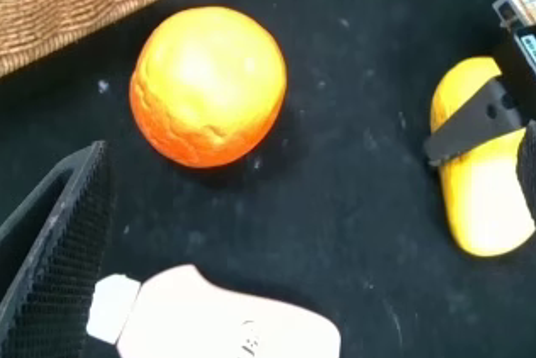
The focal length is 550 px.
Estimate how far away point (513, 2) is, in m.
0.387
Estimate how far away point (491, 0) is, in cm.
40.1
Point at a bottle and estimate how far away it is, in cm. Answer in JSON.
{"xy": [241, 348], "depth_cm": 23.5}
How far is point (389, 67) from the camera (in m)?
0.352
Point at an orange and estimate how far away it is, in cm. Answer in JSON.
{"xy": [207, 80], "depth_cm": 23.4}
